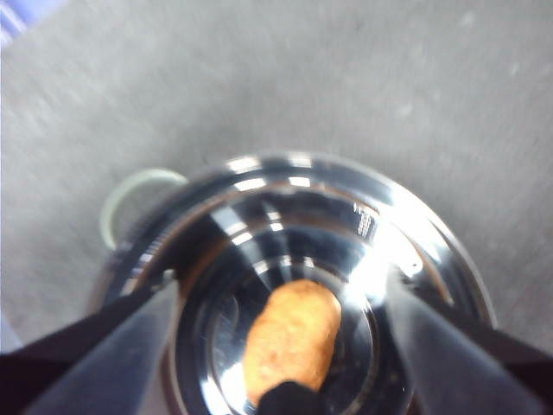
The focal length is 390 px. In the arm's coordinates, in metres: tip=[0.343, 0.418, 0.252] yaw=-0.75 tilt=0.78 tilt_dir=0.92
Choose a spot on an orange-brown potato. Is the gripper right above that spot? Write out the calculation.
Orange-brown potato: pixel (293, 342)
Going straight down, the gripper lands at: (300, 328)
Gap right in the picture ≈ -0.005 m
Gap up in the picture ≈ -0.010 m
Picture right, in the arm's axes = (cos(yaw), sin(yaw)) = (cos(-0.75), sin(-0.75)) = (0.732, -0.682)
Picture up, in the arm's axes = (-sin(yaw), cos(yaw)) = (0.682, 0.732)
Move = gap right · picture right + gap up · picture up = -0.005 · (0.732, -0.682) + (-0.010) · (0.682, 0.732) = (-0.010, -0.004) m
New position = tip + move = (0.343, 0.418) + (-0.010, -0.004) = (0.333, 0.414) m
Distance to move = √((-0.010)² + (-0.004)²) = 0.011 m
Lined up (within 0.02 m)? 0.011 < 0.02, so yes
